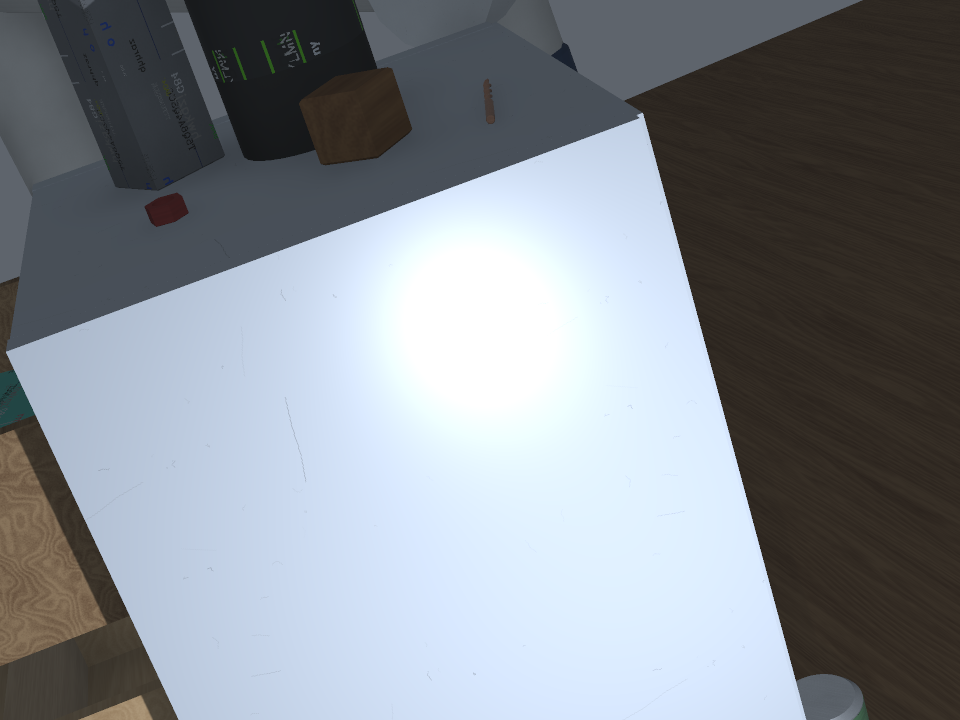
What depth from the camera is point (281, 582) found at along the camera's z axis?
0.663 meters

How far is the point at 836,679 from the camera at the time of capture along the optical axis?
95.6 cm

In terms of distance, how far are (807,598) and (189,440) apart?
7.381 feet

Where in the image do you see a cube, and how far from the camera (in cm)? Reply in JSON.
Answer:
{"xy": [356, 116], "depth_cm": 68.5}

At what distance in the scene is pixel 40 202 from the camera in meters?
0.810

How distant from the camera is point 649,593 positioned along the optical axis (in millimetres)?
705

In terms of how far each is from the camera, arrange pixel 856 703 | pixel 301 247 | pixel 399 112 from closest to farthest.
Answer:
pixel 301 247 → pixel 399 112 → pixel 856 703

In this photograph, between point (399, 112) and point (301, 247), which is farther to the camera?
point (399, 112)

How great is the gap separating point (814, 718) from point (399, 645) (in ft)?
1.143

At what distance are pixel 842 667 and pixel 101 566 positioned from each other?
6.769ft

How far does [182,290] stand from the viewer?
61.0 centimetres

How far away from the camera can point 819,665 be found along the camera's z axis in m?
2.568

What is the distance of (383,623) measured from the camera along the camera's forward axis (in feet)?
2.232

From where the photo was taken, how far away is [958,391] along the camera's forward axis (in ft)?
10.547

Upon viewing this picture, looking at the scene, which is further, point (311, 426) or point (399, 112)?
point (399, 112)

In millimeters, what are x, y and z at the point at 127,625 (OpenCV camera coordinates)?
(-205, 155, 918)

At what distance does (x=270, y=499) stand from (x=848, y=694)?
1.463 ft

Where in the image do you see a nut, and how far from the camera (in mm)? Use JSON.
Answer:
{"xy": [166, 209], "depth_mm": 696}

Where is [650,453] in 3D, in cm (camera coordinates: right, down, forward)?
(7.4, 4.0, 68.1)
